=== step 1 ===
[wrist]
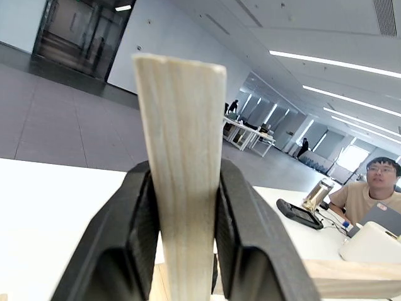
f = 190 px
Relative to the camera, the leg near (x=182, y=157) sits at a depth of 65 millimeters.
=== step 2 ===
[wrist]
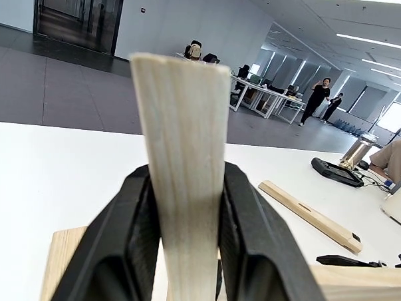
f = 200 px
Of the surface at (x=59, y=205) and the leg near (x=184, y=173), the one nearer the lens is the leg near (x=184, y=173).
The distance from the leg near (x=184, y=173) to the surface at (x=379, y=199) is 1155 millimeters.
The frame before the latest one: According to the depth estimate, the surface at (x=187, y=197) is 71 millimeters from the camera.
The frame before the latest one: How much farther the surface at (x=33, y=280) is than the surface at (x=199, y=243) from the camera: 140 millimeters.
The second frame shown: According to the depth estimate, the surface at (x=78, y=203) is 290 millimeters from the camera.
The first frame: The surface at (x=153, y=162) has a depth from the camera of 66 millimeters.
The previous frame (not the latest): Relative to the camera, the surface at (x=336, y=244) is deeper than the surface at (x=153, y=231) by 744 millimeters.
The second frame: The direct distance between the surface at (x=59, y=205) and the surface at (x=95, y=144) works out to 184 millimeters.
